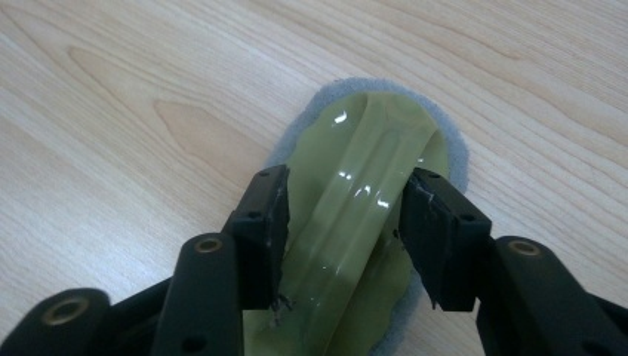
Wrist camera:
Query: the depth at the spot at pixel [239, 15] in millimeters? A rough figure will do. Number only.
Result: 179
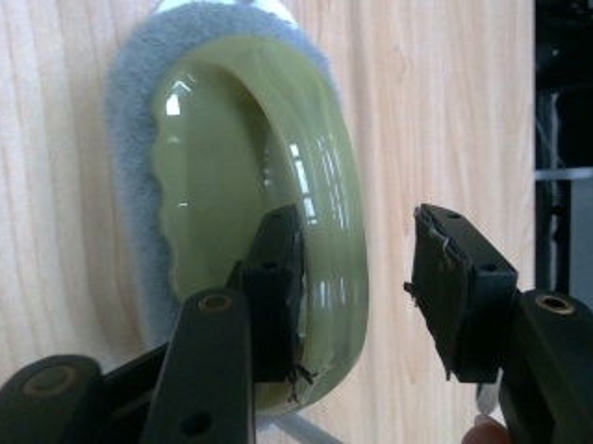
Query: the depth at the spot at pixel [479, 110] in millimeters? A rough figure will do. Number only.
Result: 296
